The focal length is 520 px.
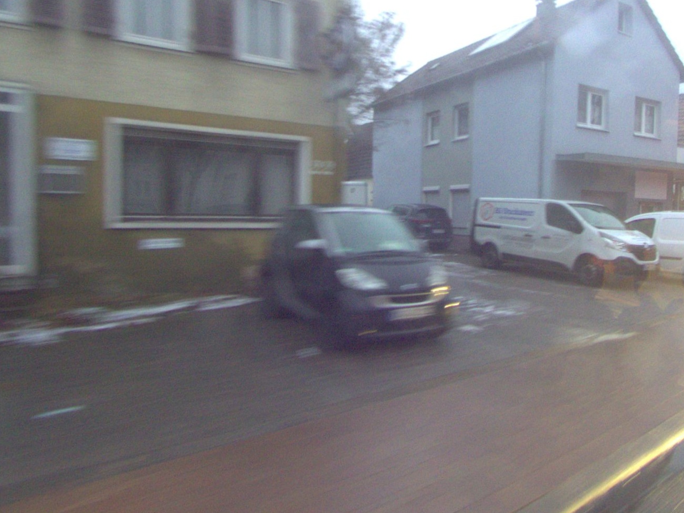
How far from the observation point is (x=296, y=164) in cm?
972

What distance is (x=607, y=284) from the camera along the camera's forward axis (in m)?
11.2

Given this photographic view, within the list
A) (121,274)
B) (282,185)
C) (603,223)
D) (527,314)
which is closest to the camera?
(527,314)

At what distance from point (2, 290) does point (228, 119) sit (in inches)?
161

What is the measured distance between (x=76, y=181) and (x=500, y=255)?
10007 millimetres

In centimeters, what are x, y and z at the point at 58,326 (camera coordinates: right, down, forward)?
(-313, 74, 616)

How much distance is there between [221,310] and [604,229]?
846 centimetres

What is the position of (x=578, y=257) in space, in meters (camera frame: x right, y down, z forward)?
(5.50, 0.02, 11.68)

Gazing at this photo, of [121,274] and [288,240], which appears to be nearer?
[288,240]

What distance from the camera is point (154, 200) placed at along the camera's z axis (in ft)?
28.7

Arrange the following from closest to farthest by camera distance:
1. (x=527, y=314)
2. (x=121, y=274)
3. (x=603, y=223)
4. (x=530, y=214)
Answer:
(x=527, y=314)
(x=121, y=274)
(x=603, y=223)
(x=530, y=214)

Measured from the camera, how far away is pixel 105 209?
819 centimetres

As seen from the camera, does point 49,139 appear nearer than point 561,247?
Yes

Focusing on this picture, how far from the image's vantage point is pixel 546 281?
11.4 meters

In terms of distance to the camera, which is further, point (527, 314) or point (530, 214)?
point (530, 214)

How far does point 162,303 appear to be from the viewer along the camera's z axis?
778cm

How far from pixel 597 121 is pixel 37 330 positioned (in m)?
15.8

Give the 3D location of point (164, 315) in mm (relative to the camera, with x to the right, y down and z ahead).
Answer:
(-2267, 717, 6975)

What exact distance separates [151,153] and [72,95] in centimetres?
132

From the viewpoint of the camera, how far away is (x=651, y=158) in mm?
15380

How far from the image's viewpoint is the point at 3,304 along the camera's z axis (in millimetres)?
6323

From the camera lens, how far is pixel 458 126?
19.2 m

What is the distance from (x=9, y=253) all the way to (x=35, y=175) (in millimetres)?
1151
